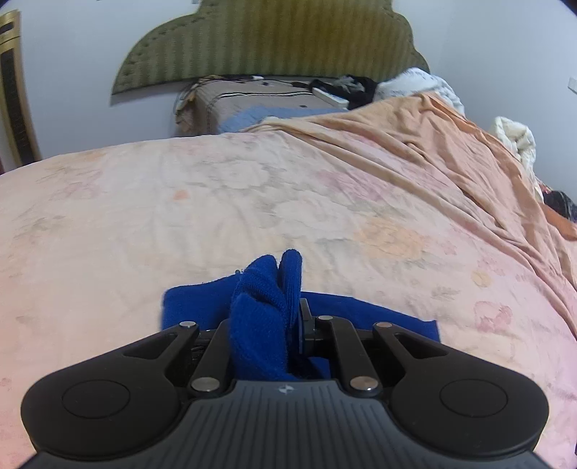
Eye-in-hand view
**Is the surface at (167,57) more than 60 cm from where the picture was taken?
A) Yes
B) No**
A

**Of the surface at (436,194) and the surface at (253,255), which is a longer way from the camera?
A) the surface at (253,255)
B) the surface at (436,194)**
B

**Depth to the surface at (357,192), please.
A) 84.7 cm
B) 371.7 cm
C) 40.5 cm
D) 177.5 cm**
C

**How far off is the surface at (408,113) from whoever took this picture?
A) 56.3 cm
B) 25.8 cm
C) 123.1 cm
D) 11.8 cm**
A

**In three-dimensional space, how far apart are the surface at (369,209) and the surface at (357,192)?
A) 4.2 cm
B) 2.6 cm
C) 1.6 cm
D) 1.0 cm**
A

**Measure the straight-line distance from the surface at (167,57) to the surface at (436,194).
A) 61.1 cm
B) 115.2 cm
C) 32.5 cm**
B

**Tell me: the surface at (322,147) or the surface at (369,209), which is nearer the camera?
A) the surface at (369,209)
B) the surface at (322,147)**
A

